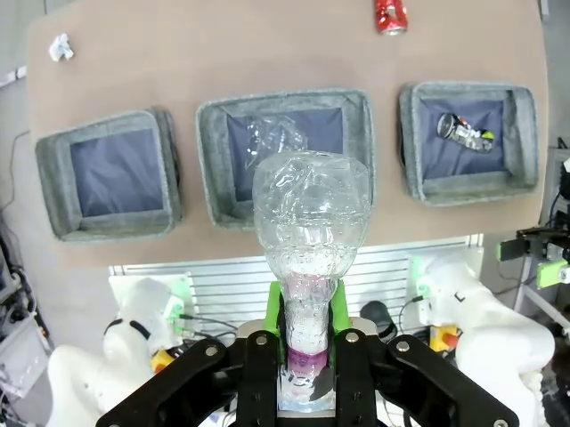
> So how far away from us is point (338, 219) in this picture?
128 mm
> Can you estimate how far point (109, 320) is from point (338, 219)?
2071 mm
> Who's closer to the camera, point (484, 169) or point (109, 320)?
point (484, 169)
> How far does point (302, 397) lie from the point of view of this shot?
138 mm
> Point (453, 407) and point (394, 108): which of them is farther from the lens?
point (394, 108)
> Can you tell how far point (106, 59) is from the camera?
512 mm
